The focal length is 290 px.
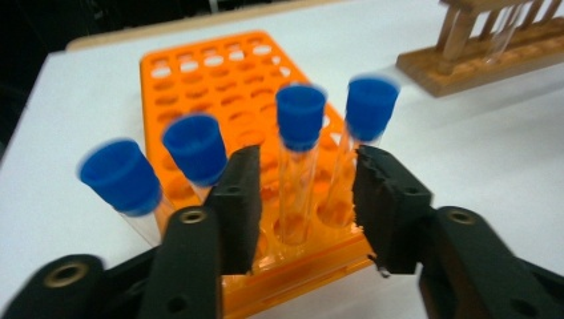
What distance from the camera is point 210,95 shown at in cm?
21.7

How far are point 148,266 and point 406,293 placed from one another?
14.4 cm

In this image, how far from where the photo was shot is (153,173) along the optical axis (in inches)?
2.86

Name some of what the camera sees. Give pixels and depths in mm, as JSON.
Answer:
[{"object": "orange test tube rack", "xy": [220, 87], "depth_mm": 227}]

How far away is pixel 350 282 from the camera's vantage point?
0.165 m

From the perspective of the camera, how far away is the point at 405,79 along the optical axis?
1.003ft

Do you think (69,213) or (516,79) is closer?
(69,213)

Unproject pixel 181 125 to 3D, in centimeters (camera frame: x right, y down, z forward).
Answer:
(-2.5, -0.9, 7.3)

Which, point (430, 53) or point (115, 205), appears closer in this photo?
point (115, 205)

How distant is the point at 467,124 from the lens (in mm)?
253

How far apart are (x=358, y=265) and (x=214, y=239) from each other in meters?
0.120

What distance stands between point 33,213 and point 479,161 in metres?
0.336

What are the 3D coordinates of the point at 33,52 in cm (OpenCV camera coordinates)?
(-97.8, -42.4, 112.9)

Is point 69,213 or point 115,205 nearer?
point 115,205

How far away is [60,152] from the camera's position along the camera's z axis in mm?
253

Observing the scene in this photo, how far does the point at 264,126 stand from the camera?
0.617 feet

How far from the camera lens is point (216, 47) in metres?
0.273

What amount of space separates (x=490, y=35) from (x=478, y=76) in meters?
0.088
